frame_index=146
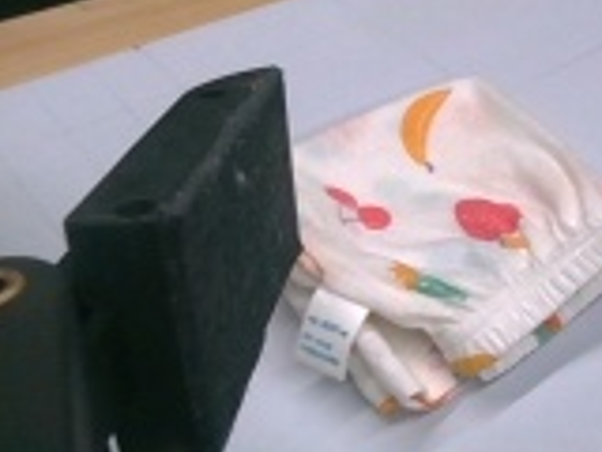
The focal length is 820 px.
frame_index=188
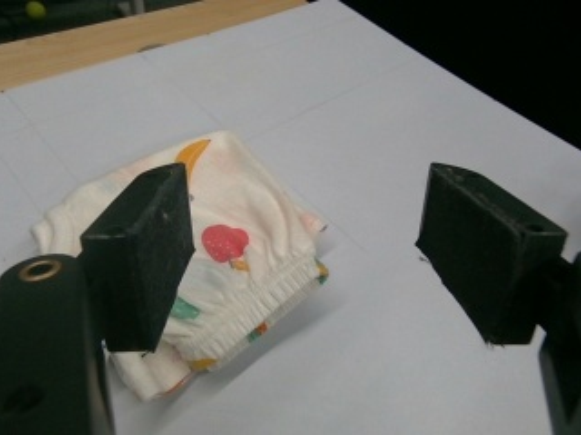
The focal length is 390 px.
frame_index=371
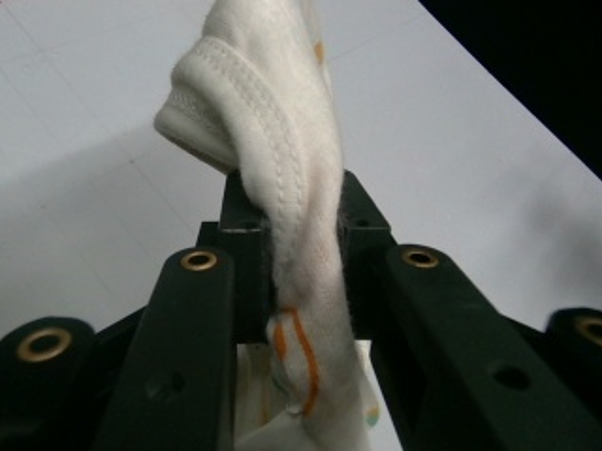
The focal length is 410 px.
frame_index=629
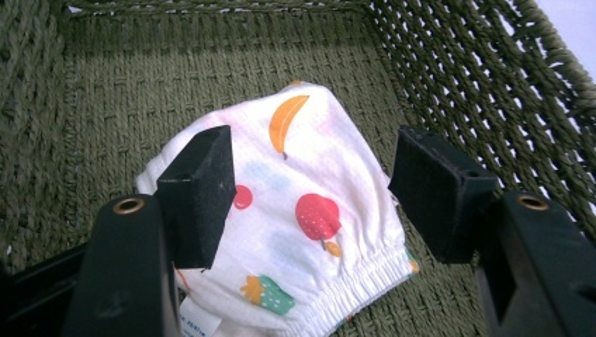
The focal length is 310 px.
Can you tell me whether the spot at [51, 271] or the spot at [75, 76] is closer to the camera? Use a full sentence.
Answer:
Measured from the camera, the closer of the spot at [51, 271] and the spot at [75, 76] is the spot at [51, 271].
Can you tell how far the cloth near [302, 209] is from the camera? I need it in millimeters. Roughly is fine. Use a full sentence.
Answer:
Along the camera's viewing axis, the cloth near [302, 209] is 184 mm out.
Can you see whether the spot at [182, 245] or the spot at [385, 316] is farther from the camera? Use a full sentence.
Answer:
For the spot at [182, 245] versus the spot at [385, 316], the deeper object is the spot at [385, 316].
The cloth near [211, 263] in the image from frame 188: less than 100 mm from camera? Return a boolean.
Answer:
false
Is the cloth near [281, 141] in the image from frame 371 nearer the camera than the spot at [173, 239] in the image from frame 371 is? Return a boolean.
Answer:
true
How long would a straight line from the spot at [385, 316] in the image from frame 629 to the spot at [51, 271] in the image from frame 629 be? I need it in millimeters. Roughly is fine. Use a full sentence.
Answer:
The distance separating the spot at [385, 316] in the image from frame 629 and the spot at [51, 271] in the image from frame 629 is roughly 177 mm.
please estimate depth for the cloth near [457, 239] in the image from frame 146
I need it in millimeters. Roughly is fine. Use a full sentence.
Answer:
The distance from the camera to the cloth near [457, 239] in the image from frame 146 is 316 mm.
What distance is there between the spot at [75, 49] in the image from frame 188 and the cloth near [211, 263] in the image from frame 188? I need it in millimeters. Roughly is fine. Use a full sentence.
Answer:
The estimated distance from the cloth near [211, 263] in the image from frame 188 to the spot at [75, 49] in the image from frame 188 is 290 mm.
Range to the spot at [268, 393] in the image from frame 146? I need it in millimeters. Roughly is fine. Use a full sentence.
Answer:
The spot at [268, 393] in the image from frame 146 has a depth from the camera of 292 mm.
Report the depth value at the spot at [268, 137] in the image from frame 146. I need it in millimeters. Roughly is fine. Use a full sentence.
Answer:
Along the camera's viewing axis, the spot at [268, 137] in the image from frame 146 is 103 mm out.
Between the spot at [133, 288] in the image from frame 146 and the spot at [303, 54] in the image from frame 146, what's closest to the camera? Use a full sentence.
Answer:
Of the spot at [133, 288] in the image from frame 146 and the spot at [303, 54] in the image from frame 146, the lower depth value goes to the spot at [133, 288] in the image from frame 146.
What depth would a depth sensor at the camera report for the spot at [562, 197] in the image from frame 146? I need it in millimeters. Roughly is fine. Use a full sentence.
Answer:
The spot at [562, 197] in the image from frame 146 appears at a camera distance of 319 mm.
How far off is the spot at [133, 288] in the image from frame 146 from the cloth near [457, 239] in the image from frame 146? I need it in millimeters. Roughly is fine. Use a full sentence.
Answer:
As the crow flies, the cloth near [457, 239] in the image from frame 146 to the spot at [133, 288] in the image from frame 146 is 249 mm.
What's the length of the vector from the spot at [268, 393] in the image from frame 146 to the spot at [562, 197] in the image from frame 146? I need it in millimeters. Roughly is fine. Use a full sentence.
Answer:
The spot at [562, 197] in the image from frame 146 lies at a distance from the spot at [268, 393] in the image from frame 146 of about 136 mm.
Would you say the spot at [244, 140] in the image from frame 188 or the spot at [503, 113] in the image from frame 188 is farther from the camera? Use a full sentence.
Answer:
Of the spot at [244, 140] in the image from frame 188 and the spot at [503, 113] in the image from frame 188, the camera is farther from the spot at [503, 113] in the image from frame 188.
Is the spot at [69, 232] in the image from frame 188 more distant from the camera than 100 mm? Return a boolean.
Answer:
true
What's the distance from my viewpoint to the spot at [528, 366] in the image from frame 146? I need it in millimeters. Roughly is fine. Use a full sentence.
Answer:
Looking through the camera, the spot at [528, 366] in the image from frame 146 is about 292 mm away.
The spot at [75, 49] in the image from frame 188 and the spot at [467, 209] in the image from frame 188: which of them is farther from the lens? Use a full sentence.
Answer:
Comparing how far the spot at [75, 49] in the image from frame 188 and the spot at [467, 209] in the image from frame 188 are from the camera, the farther is the spot at [75, 49] in the image from frame 188.
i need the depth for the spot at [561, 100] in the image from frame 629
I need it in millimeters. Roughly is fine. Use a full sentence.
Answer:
Measured from the camera, the spot at [561, 100] in the image from frame 629 is 148 mm away.
